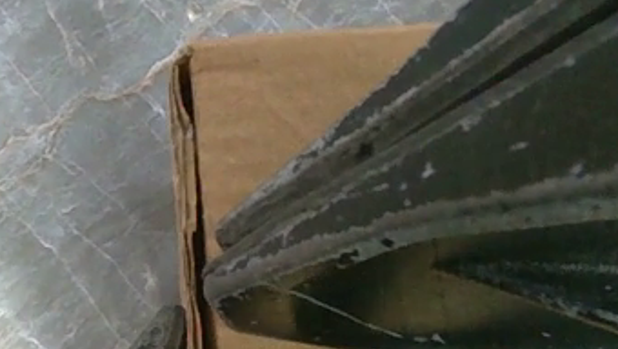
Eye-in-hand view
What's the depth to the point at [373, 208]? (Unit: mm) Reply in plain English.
It's 71 mm away.

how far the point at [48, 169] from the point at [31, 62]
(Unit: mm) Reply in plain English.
That's roughly 27 mm.

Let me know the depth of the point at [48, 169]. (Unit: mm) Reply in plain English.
About 188 mm.

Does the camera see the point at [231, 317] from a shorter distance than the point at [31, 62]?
yes

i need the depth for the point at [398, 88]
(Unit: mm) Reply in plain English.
I'd estimate 76 mm.

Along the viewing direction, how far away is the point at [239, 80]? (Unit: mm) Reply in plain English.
Approximately 112 mm.

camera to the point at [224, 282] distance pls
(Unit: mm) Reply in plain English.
About 94 mm from the camera.

